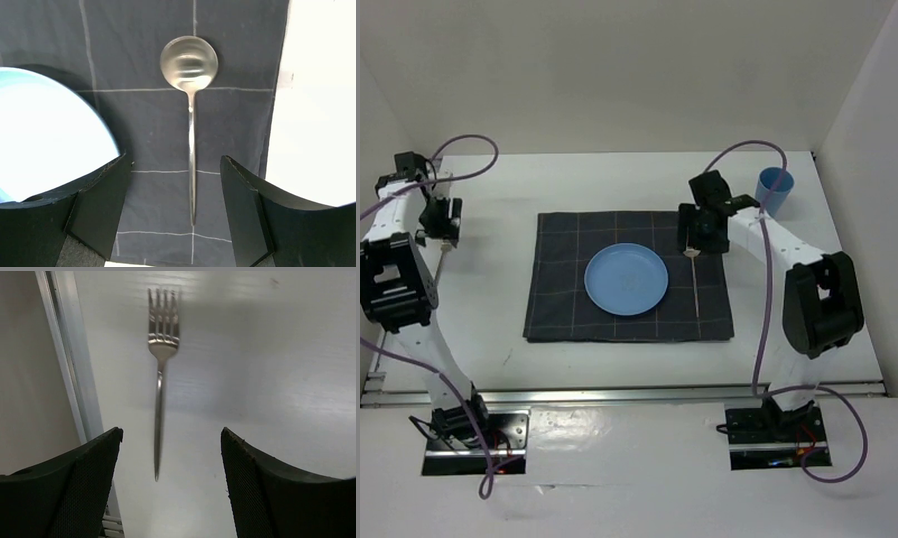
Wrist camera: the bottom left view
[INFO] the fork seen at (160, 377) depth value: 21.5 centimeters
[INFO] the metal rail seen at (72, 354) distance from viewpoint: 21.7 centimeters
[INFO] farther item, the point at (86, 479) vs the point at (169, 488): the point at (169, 488)
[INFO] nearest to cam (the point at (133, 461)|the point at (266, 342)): the point at (266, 342)
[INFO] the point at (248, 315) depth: 17.4 centimeters
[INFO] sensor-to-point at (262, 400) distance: 21.1 centimeters
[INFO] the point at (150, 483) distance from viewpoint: 30.0 centimeters
